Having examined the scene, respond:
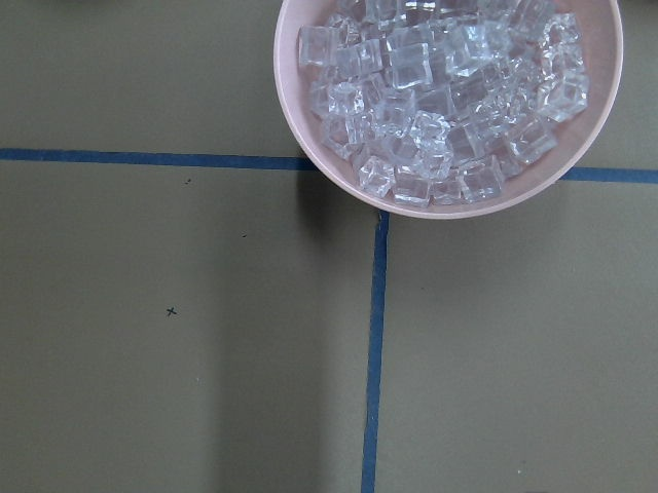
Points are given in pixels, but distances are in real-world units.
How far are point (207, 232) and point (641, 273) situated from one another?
339 millimetres

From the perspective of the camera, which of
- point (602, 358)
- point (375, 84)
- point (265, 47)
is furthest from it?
point (265, 47)

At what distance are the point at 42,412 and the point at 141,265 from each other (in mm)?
150

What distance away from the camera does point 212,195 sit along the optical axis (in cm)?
39.0

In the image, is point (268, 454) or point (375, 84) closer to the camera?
point (375, 84)

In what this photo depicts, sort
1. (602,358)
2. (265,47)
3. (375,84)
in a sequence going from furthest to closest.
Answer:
(265,47) → (602,358) → (375,84)

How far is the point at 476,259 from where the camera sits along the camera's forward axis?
37.0 centimetres

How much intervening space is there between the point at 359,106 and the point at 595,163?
19.2cm

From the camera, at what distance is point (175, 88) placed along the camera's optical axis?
0.396 m

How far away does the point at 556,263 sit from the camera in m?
0.365

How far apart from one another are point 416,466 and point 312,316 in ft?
0.464

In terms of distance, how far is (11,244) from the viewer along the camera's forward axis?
404 millimetres

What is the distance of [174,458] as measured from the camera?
0.386 m

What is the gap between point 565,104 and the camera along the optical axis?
0.987 ft

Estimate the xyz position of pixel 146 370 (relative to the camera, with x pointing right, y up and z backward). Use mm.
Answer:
(-151, -103, -390)

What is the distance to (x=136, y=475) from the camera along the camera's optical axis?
0.388m

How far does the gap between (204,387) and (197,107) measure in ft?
0.756

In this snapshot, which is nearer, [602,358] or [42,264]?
[602,358]

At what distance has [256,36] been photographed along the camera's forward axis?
1.284ft

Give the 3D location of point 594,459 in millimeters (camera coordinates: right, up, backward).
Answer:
(200, -162, -357)

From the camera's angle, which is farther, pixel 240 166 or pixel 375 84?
pixel 240 166

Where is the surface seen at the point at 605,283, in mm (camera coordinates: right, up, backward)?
(209, -30, -361)

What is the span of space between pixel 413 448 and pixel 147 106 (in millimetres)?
352
